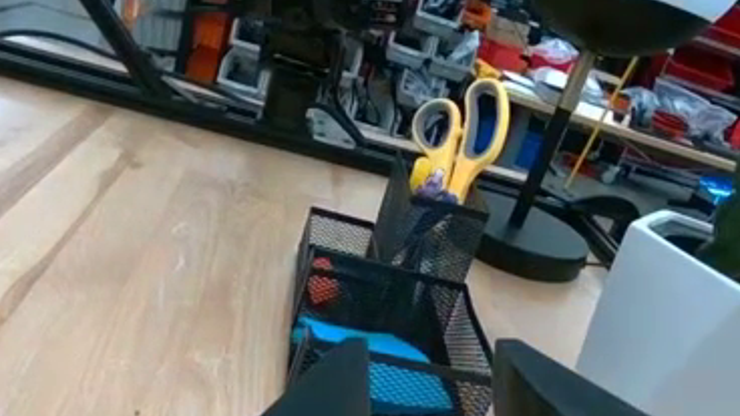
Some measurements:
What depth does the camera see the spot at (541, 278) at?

Roughly 60.6cm

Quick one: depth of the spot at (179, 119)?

Roughly 71.4cm

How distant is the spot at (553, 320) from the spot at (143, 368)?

Roughly 34.1cm

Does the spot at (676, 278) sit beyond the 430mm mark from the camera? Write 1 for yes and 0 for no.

0

